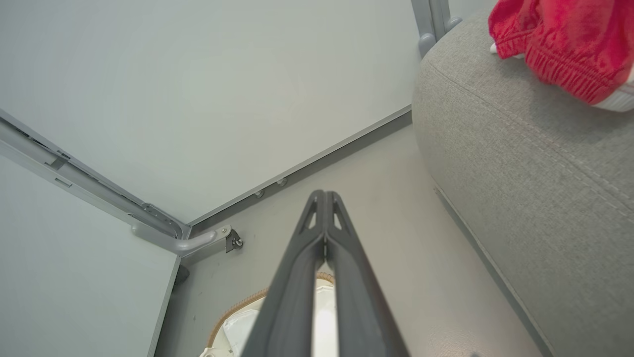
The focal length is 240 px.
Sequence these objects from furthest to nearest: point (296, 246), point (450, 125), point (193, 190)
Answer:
point (193, 190)
point (450, 125)
point (296, 246)

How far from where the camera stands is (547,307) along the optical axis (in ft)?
0.72

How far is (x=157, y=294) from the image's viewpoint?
672 millimetres

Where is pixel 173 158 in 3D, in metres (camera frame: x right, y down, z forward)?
(-0.415, -0.054, 0.700)

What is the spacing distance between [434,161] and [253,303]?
1.326 ft

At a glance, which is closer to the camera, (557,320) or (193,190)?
(557,320)

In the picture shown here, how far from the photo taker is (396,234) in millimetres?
548

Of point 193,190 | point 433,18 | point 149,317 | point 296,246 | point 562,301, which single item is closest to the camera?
point 296,246

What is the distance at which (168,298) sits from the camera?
2.269ft

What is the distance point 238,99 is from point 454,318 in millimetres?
647

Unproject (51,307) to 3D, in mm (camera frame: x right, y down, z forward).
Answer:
(-544, 267, 464)

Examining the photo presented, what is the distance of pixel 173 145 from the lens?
0.67 meters

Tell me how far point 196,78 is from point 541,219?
0.65 meters

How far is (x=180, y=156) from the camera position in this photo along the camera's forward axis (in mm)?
699

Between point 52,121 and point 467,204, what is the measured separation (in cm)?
91.2

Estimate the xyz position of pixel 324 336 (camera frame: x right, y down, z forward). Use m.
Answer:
(0.015, 0.285, 0.432)

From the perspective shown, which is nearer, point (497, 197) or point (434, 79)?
point (497, 197)

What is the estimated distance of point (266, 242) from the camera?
738mm

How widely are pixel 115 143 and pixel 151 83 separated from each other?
0.734 ft

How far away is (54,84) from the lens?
0.52 m

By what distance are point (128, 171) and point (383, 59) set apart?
784 millimetres

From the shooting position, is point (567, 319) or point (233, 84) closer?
point (567, 319)

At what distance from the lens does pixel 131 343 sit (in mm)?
563
